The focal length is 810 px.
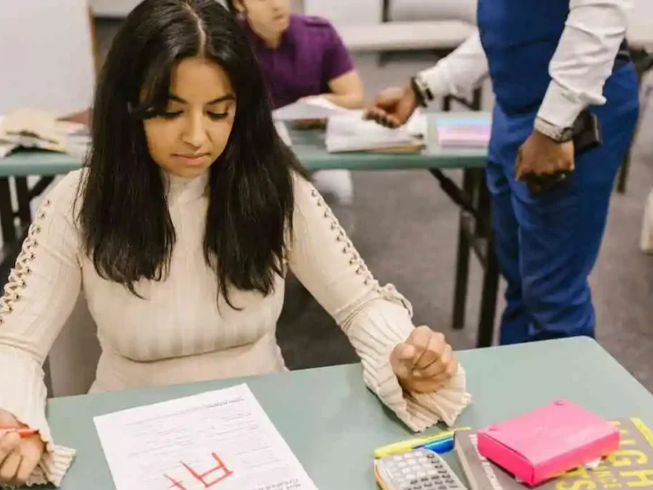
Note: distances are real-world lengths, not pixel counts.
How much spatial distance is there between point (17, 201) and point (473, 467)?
2066mm

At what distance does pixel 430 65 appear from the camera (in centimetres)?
501

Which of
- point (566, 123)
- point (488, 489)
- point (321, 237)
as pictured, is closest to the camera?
point (488, 489)

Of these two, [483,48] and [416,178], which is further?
[416,178]

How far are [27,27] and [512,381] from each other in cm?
266

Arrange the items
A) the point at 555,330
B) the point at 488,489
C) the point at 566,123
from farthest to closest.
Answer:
the point at 555,330
the point at 566,123
the point at 488,489

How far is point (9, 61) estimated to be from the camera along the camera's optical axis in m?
2.93

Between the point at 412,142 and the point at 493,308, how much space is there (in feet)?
1.87

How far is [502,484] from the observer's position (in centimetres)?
82

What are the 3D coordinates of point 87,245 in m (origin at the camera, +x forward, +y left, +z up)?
(1.12, 0.33, 0.00)

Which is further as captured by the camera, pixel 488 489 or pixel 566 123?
pixel 566 123

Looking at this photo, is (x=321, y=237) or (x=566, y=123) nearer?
(x=321, y=237)

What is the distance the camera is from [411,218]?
378 cm

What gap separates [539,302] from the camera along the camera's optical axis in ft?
5.75

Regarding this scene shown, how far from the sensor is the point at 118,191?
3.65ft

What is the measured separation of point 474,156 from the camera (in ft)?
6.95

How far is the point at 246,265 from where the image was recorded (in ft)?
3.84

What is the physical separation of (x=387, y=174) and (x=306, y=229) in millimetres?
3284

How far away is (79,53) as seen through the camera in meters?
3.60

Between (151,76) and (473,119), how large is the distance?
5.06ft

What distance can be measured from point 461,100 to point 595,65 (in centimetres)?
108

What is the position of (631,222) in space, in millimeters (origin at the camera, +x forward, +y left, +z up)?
(3697, -1383, 103)

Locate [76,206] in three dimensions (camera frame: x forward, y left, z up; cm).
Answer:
(113, 35, 5)
